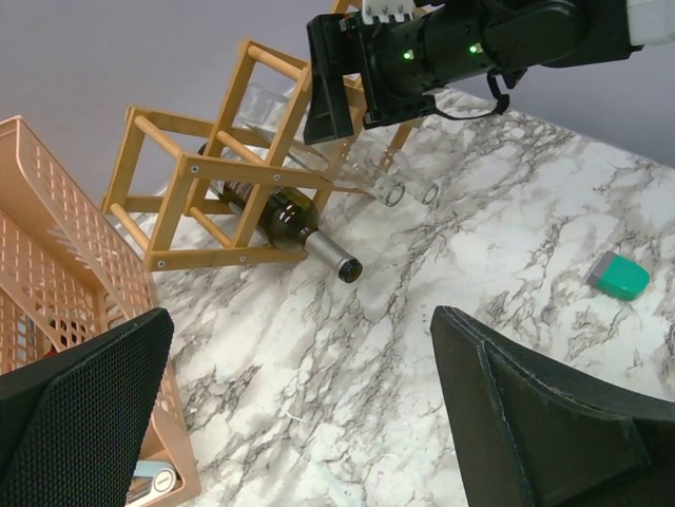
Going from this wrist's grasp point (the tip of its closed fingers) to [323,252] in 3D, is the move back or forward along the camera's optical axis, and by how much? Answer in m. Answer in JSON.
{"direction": "forward", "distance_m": 0.363}

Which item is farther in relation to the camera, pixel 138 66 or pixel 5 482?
pixel 138 66

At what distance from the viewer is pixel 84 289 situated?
0.602 metres

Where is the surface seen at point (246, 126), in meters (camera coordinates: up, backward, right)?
(0.165, -0.593, -0.119)

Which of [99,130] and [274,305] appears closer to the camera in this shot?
[274,305]

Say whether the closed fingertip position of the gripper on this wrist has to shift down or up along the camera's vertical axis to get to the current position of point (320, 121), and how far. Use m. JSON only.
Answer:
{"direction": "up", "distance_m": 0.145}

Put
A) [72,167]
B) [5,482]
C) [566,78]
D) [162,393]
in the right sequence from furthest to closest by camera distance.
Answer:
[566,78], [72,167], [162,393], [5,482]

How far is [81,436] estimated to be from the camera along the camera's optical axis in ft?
0.297

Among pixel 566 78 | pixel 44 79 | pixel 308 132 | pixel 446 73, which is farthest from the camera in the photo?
pixel 566 78

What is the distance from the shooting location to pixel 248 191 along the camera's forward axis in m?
0.550

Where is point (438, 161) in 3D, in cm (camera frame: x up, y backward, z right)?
(13.9, -69.4, 15.1)

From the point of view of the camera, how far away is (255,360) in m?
0.546

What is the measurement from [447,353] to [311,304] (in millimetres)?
451

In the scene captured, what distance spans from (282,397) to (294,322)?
0.310 ft

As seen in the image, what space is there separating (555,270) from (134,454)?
0.545m

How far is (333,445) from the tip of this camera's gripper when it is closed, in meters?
0.376

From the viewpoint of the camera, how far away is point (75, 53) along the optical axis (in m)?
0.561

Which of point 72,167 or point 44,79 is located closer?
point 44,79

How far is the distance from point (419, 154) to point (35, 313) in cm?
54.6

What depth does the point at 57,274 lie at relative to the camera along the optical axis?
545 millimetres

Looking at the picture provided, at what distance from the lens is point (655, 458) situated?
5.4 centimetres

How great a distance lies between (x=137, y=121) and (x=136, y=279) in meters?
0.203

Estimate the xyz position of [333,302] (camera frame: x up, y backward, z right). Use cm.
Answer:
(-6.2, -57.7, -0.5)

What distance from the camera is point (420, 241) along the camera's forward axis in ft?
2.009

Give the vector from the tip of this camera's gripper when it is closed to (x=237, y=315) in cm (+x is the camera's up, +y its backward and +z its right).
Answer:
(-5.9, -43.6, -11.7)

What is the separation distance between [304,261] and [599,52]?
1.376 ft

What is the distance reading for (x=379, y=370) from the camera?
1.701ft
